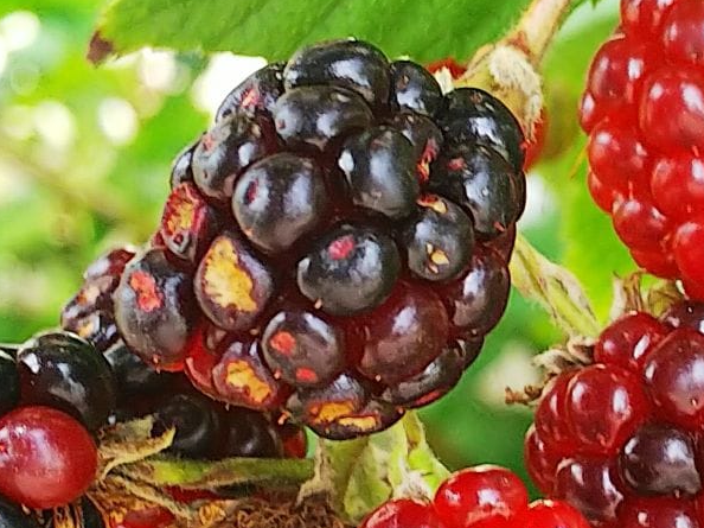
[request] How far apart, point to point, are the point at 632,183 and the cluster of blackberry at 390,324? Round it. Spell it out.
[reply] two centimetres
[request] Quick one: depth of the ripe black blackberry at 333,240? Round it. Spell it out.
[reply] nine centimetres
[request] please estimate depth for the cluster of blackberry at 390,324
Round it. Spell it out.
[reply] nine centimetres
[request] distance from camera to the point at 298,222? Round it. Spell it out.
[reply] nine centimetres
[request] Depth to the point at 330,300, please. Round it. Spell it out.
[reply] nine centimetres
